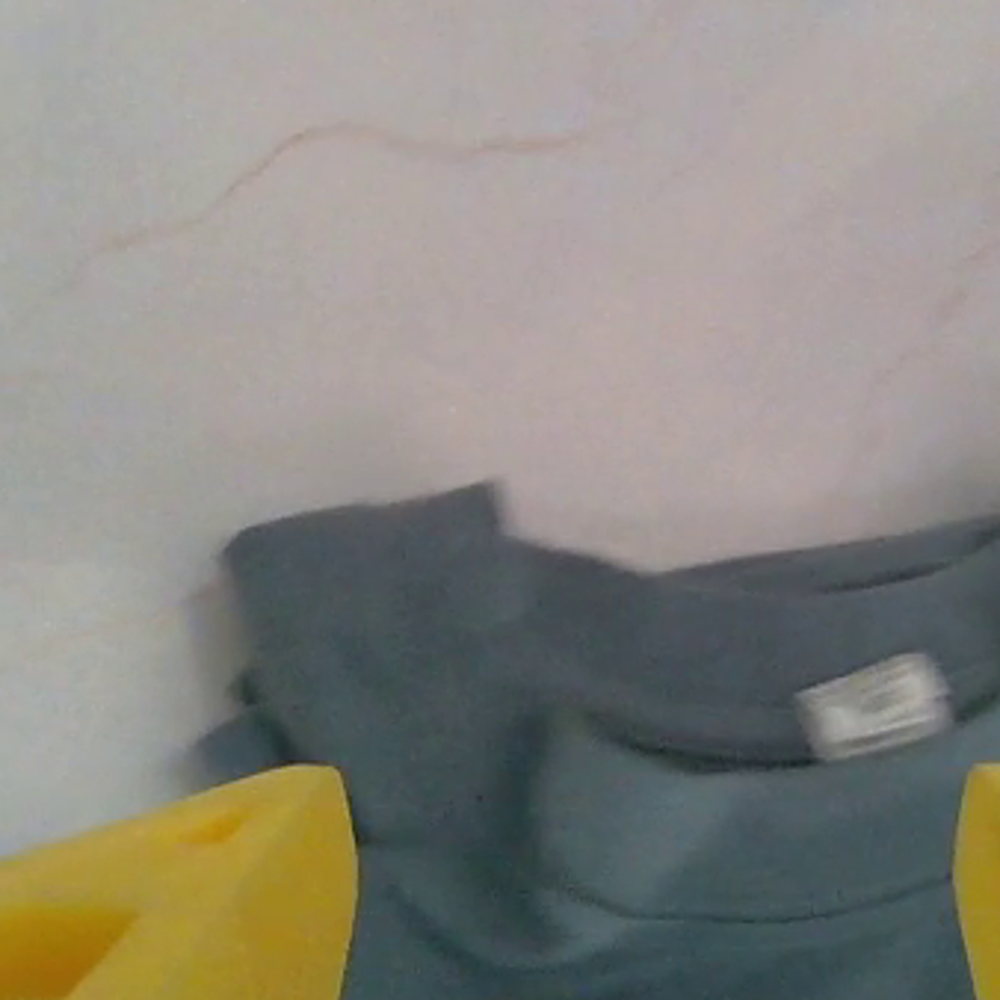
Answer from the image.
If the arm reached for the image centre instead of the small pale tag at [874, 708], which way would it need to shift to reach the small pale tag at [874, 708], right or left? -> Right.
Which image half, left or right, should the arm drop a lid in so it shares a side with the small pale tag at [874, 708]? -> Right.
